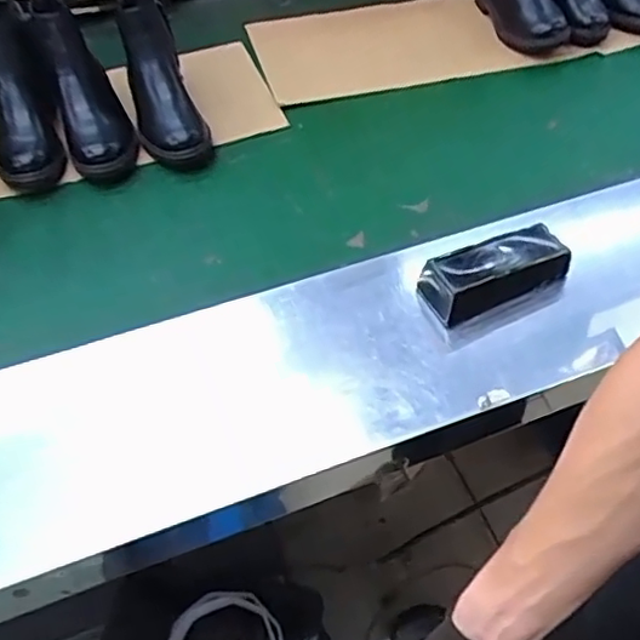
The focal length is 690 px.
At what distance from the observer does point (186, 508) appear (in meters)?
0.598

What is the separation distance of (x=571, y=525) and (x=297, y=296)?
0.419 meters

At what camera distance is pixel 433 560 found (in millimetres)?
1270

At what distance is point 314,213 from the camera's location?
0.867 m

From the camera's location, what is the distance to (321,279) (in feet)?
2.499

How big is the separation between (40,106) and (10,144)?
6.4 cm

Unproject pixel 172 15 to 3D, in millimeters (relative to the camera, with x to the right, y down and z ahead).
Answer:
(-229, -476, 1130)

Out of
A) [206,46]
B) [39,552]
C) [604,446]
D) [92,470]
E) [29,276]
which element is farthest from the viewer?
[206,46]

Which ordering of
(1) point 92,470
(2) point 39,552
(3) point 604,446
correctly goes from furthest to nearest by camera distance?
(1) point 92,470 > (2) point 39,552 > (3) point 604,446

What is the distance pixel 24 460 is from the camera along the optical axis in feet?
2.124

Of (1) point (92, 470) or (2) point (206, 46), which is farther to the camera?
(2) point (206, 46)

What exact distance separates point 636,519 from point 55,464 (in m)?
0.501

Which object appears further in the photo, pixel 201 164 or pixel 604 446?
pixel 201 164

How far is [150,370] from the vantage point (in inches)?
27.69

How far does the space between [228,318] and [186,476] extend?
186mm

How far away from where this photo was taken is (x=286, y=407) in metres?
0.663

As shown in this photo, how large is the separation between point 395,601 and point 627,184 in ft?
2.989

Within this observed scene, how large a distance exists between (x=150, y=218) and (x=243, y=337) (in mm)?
235

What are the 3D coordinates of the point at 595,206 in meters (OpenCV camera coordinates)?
(0.329, -0.135, 0.818)

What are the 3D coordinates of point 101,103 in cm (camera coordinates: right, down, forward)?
(-27.6, -27.3, 91.6)

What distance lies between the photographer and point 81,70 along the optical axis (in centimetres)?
90.7

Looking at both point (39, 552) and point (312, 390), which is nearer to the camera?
point (39, 552)

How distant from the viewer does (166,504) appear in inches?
23.69
